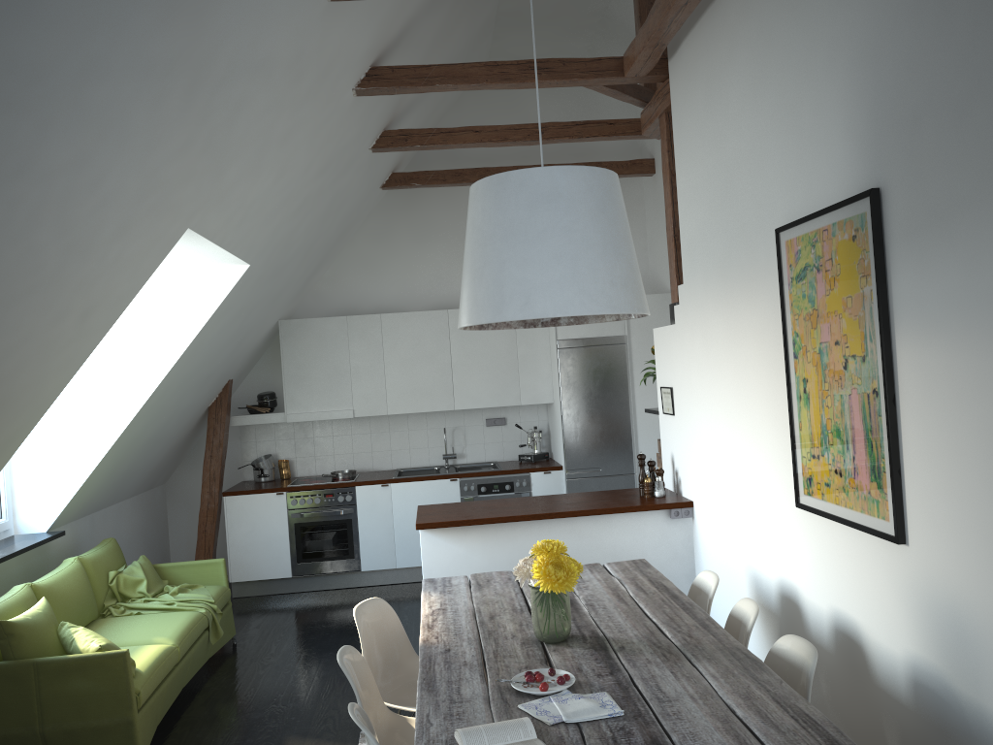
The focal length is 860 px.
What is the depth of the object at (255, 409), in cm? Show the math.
Edges: (237, 408), (274, 408)
Real size ≈ 33.3 cm
Apparent size = 274 - 237 = 37 px
Distance = focal length * real size / apparent size = 860 * 33.3 / 37 = 774.0 cm
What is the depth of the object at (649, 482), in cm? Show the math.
Edges: (650, 462), (648, 496)
Real size ≈ 21.7 cm
Apparent size = sqrt((650 - 648)^2 + (496 - 462)^2) = 34 px
Distance = focal length * real size / apparent size = 860 * 21.7 / 34 = 548.9 cm
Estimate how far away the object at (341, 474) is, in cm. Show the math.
Edges: (322, 475), (357, 473)
Real size ≈ 31.5 cm
Apparent size = sqrt((357 - 322)^2 + (475 - 473)^2) = 35 px
Distance = focal length * real size / apparent size = 860 * 31.5 / 35 = 774.0 cm
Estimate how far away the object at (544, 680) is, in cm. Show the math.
Edges: (514, 681), (574, 680)
Real size ≈ 18.8 cm
Apparent size = sqrt((574 - 514)^2 + (681 - 680)^2) = 60 px
Distance = focal length * real size / apparent size = 860 * 18.8 / 60 = 269.5 cm
